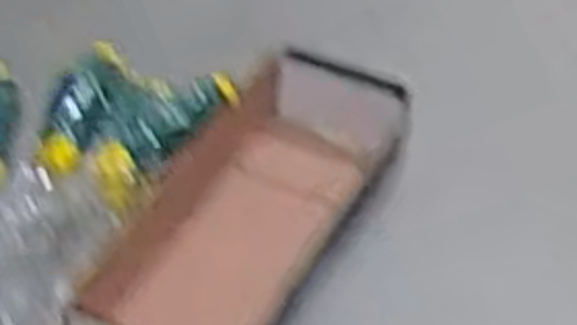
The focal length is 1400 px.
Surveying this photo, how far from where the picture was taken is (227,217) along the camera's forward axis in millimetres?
1017

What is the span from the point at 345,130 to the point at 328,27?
1.749ft

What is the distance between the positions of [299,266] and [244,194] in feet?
0.268

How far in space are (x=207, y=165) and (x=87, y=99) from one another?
4.11 inches

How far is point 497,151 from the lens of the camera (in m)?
1.630

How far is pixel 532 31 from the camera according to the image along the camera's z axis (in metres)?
1.583

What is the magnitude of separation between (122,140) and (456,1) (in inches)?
23.95

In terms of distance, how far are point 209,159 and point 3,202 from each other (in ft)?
0.523

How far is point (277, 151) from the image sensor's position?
3.561 ft

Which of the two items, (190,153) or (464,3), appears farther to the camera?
(464,3)

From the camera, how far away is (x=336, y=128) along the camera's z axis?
1.089m

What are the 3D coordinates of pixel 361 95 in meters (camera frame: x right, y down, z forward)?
(0.056, -0.052, 1.085)

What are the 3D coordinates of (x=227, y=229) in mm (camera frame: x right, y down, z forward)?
(-44, 48, 1008)

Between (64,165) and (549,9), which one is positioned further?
(549,9)

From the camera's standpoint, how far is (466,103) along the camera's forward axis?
5.312ft

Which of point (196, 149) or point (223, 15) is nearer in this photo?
point (196, 149)

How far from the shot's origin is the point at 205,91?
1044mm

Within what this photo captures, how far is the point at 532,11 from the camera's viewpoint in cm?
157.1

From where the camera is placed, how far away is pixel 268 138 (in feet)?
3.548

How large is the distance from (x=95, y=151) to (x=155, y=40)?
0.614 metres

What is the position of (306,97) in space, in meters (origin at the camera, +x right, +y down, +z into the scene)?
(0.013, -0.050, 1.081)
